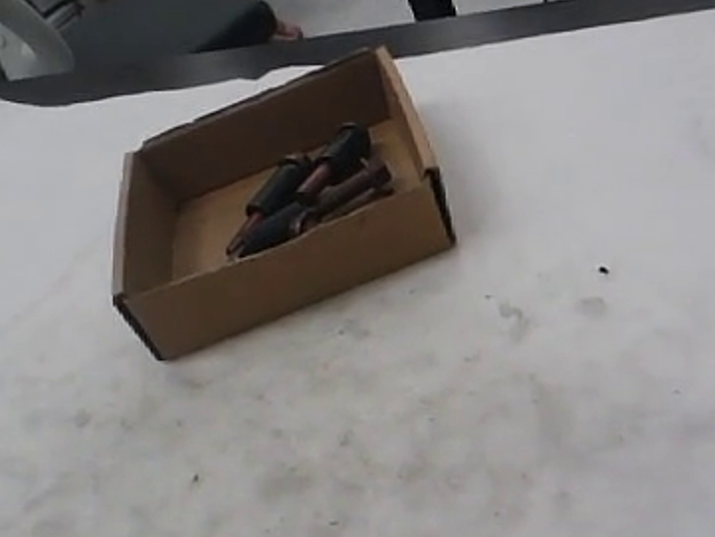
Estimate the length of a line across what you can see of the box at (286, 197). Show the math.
True size ≈ 15.3 cm
Edge pixels: (113, 269), (428, 140)
Size in the image = √((428 - 113)² + (269 - 140)²) = 340 px
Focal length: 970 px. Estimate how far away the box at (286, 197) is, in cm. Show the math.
Depth = focal length × true size / size in the image = 970 × 15.3 / 340 = 43.6 cm
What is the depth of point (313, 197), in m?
0.474
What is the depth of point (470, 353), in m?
0.384
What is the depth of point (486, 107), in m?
0.524
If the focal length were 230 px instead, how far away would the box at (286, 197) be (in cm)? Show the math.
Depth = focal length × true size / size in the image = 230 × 15.3 / 340 = 10.3 cm
